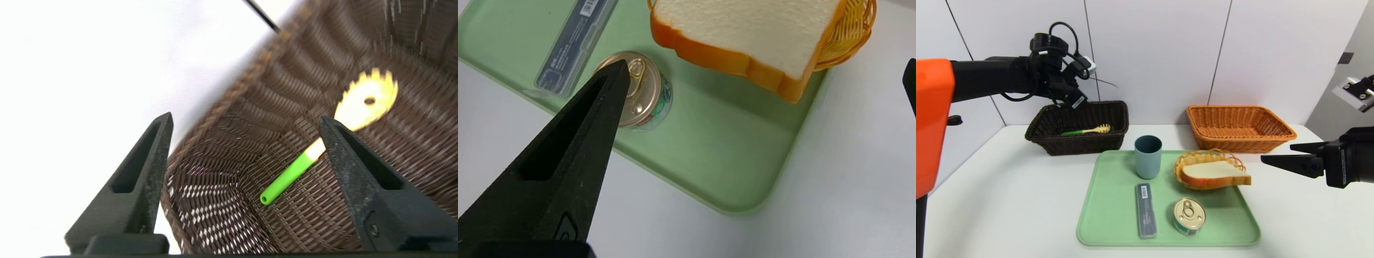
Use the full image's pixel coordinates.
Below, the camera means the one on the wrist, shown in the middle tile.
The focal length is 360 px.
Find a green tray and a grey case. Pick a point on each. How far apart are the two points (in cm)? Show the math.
Green tray: pixel (720, 145), depth ≈ 30.6 cm
Grey case: pixel (578, 34), depth ≈ 34.6 cm
Gap in the image plane ≈ 17.2 cm
Depth gap = 34.6 - 30.6 = 4.0 cm
Straight-line distance = √(gap in the image plane² + depth gap²) = √(17.2² + 4.0²) = 17.7 cm
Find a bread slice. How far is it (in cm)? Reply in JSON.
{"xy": [748, 17], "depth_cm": 25.8}
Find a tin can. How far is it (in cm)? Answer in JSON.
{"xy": [646, 92], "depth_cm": 29.4}
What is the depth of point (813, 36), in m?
0.243
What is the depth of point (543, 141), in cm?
8.2
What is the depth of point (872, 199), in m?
0.273
